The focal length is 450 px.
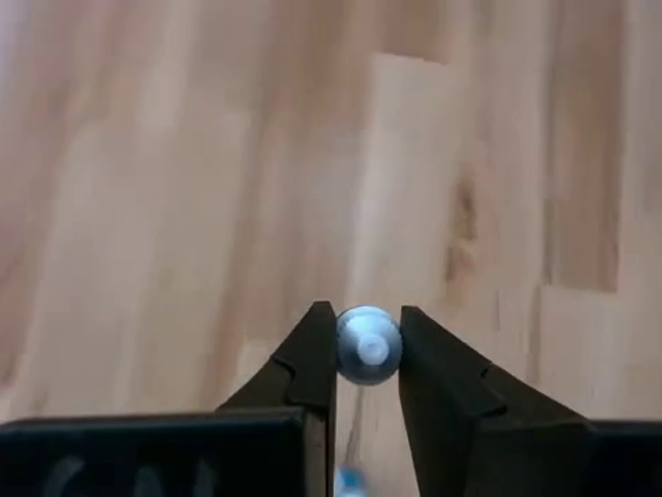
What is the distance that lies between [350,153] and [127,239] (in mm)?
105

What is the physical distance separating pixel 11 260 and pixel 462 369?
0.192m

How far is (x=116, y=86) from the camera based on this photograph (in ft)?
0.653

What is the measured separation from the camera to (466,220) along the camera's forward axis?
0.687ft

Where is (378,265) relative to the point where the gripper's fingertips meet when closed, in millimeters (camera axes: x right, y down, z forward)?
(10, -12, 93)

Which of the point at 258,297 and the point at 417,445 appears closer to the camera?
the point at 417,445

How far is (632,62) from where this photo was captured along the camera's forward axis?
228 millimetres

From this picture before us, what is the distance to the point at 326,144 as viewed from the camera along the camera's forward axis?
20.6 cm

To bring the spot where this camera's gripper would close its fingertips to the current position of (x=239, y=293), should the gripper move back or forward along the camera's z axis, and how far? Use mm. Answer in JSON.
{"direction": "forward", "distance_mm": 85}

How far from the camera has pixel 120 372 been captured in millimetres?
185

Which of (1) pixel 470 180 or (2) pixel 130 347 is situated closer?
(2) pixel 130 347

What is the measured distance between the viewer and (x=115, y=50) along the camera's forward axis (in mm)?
201

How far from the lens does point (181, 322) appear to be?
0.190 m

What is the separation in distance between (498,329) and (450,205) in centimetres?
6.2

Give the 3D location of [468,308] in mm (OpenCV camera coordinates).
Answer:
(63, 28, 204)

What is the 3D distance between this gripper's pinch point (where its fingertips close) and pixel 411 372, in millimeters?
23

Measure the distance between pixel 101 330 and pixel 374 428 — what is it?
12.3 centimetres

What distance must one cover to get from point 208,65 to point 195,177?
0.053m

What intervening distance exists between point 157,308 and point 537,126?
19.7 centimetres

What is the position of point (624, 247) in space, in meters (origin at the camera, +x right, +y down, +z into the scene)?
(0.144, 0.000, 0.216)

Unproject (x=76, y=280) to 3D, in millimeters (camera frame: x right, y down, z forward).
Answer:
(-107, 14, 188)

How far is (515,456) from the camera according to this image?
51 mm

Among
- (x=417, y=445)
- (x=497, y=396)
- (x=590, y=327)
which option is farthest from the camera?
(x=590, y=327)

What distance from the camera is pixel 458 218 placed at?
20.9 cm

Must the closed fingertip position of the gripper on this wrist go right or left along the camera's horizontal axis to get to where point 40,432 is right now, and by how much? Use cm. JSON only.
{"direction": "left", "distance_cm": 3.5}

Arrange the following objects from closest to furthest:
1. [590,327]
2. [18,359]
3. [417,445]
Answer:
[417,445]
[18,359]
[590,327]

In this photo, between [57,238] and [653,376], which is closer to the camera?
[57,238]
